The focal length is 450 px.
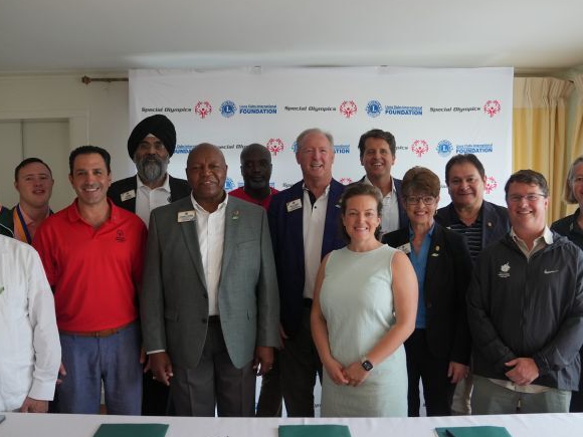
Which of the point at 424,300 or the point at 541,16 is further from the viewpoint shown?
the point at 541,16

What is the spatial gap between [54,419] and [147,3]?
2278 mm

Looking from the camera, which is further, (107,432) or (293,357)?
(293,357)

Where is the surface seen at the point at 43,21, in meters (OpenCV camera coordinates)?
(-1.60, -1.27, 2.91)

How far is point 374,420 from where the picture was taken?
1506 mm

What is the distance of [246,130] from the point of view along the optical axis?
3951 millimetres

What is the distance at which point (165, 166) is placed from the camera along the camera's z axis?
2861 mm

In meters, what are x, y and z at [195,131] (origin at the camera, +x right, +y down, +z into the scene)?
(-0.83, -0.76, 3.92)

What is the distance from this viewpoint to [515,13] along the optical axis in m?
2.96

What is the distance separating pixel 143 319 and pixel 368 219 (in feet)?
3.85

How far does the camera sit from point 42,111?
4.18m

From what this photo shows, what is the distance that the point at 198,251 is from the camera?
2.15 m

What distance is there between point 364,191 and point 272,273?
2.10ft

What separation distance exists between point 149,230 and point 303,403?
50.2 inches

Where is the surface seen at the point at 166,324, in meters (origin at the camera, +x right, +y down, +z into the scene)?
(-0.62, 0.52, 2.19)

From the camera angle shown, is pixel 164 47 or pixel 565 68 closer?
pixel 164 47

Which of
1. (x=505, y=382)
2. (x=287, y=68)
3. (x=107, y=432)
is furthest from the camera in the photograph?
(x=287, y=68)

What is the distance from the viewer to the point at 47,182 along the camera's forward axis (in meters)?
2.67

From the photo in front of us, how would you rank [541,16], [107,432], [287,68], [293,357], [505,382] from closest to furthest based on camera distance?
[107,432] < [505,382] < [293,357] < [541,16] < [287,68]

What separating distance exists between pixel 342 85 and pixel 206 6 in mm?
1566

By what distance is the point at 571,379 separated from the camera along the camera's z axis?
1934 mm

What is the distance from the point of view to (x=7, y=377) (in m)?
1.76

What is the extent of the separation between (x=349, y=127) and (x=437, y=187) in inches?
76.6
